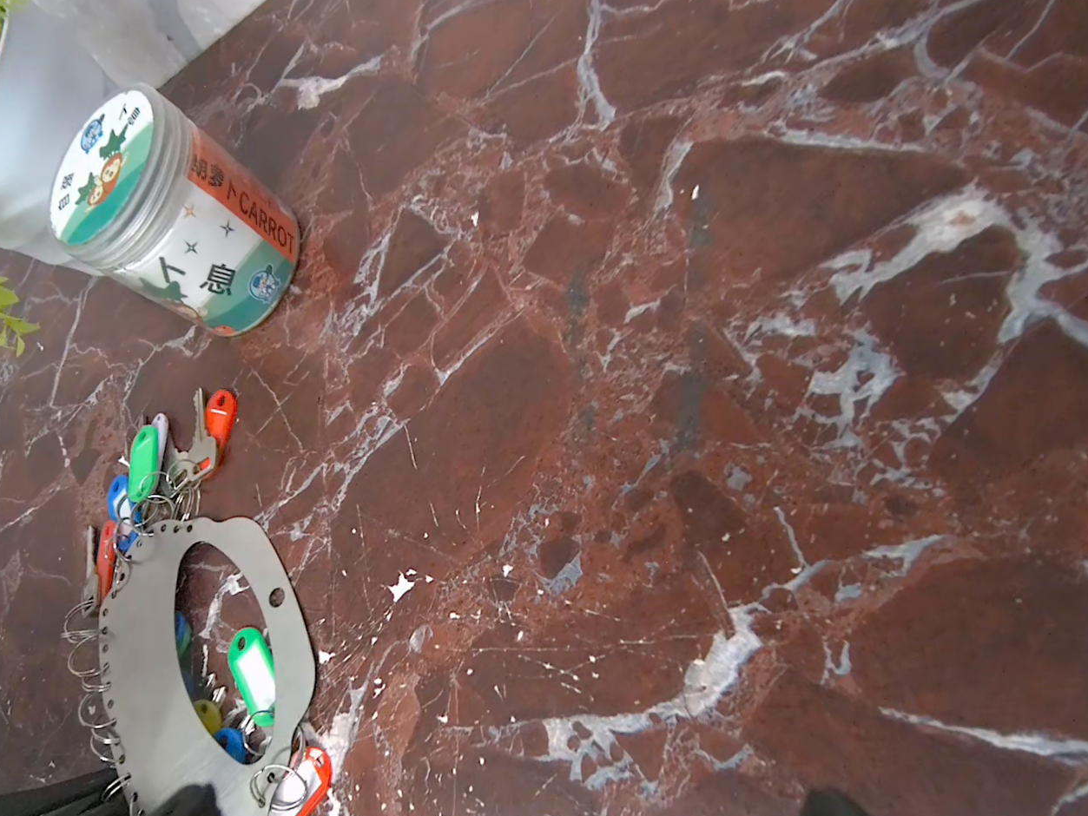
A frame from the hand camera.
the printed jar, width
a) 7.8 centimetres
b) 16.3 centimetres
Answer: a
